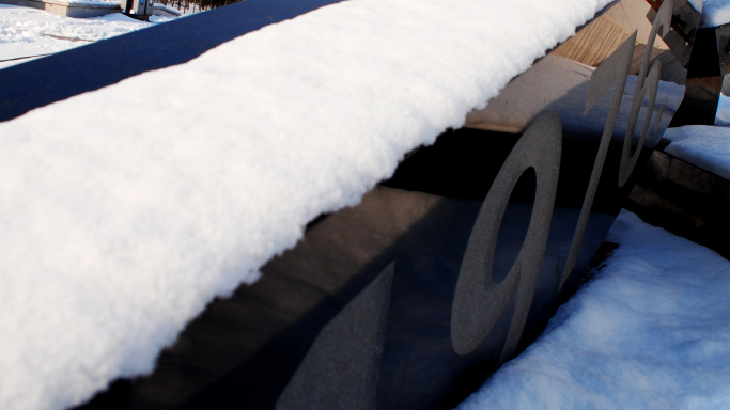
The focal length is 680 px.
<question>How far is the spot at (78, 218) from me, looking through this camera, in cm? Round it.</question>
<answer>Depth: 50 cm.</answer>
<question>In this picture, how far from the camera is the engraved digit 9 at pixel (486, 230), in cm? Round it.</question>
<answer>Approximately 86 cm.</answer>
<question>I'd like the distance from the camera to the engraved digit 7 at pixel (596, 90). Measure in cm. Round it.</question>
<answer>That's 111 cm.</answer>
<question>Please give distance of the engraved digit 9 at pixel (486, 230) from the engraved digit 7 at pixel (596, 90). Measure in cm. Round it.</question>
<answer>Roughly 39 cm.</answer>
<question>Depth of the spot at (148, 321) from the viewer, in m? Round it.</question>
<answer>It's 0.47 m away.</answer>
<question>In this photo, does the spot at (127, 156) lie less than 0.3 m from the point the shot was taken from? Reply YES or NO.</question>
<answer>NO.</answer>
